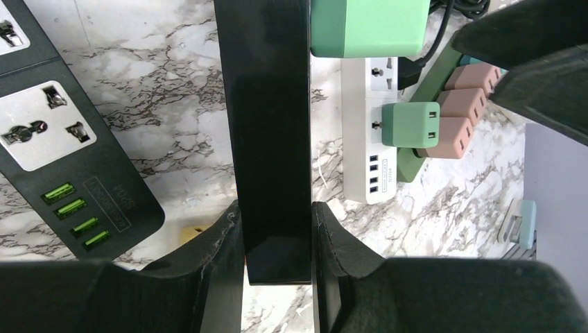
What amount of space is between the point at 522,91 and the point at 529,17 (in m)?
0.074

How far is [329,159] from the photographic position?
29.9 cm

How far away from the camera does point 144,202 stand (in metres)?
0.173

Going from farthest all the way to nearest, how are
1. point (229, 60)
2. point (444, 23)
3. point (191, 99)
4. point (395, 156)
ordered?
point (444, 23)
point (395, 156)
point (191, 99)
point (229, 60)

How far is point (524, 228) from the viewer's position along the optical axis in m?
0.573

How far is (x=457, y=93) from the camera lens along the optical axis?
0.331 m

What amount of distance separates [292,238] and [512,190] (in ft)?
2.187

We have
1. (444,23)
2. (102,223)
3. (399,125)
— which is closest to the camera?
(102,223)

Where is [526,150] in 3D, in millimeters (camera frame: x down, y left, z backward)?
(-44, -514, -665)

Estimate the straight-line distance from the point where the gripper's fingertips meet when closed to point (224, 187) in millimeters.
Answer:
100

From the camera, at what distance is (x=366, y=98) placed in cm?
27.7

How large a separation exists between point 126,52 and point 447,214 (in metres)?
0.458

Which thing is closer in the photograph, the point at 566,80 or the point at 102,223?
the point at 566,80

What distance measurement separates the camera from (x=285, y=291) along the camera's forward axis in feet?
0.931

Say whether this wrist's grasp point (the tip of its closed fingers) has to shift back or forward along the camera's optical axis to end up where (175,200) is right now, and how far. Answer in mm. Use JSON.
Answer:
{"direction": "forward", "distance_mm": 65}

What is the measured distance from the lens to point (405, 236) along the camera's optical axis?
0.396m

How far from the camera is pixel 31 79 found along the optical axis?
0.138 metres

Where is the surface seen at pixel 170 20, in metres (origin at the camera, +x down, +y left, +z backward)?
(-0.100, 0.085, -0.200)

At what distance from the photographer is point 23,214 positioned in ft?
0.542

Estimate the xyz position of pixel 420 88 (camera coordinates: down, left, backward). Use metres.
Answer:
(-0.102, -0.154, -0.373)

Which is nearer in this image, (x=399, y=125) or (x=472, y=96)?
(x=399, y=125)

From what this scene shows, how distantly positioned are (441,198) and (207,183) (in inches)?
14.03

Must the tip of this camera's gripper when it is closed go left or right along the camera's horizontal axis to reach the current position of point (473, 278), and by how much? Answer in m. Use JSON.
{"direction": "right", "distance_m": 0.027}

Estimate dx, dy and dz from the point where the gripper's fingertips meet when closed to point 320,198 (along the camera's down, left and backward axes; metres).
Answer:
(0.010, -0.030, -0.148)

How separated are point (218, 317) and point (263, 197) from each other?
50mm

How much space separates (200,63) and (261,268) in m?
0.153

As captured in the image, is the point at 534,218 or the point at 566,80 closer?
the point at 566,80
